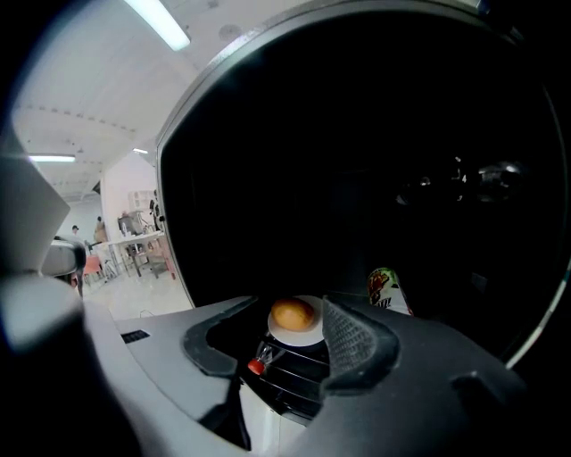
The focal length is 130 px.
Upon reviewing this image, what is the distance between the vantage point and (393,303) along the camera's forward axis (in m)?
0.205

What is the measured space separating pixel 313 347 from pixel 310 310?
82 millimetres

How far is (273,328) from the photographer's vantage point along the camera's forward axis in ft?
0.897

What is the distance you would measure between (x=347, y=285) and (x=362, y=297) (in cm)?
6.2

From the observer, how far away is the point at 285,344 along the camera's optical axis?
9.44 inches

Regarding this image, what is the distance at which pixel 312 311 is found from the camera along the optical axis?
0.900ft

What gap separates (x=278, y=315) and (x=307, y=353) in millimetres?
101

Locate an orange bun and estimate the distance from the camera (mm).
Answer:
(293, 315), 253 mm

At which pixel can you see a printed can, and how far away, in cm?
[385,288], 25.0 cm

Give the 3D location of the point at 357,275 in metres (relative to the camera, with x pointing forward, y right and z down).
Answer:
(0.375, 0.210, 0.137)

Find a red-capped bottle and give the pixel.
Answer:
(257, 365)

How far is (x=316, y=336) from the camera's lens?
0.802ft

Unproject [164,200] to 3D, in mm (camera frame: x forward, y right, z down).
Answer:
(133, -155, -38)

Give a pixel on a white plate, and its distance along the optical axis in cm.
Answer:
[306, 336], 25.0 cm

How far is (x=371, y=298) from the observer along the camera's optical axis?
26.5 cm

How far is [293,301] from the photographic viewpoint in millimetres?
279

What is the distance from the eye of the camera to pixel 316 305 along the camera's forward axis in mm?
340
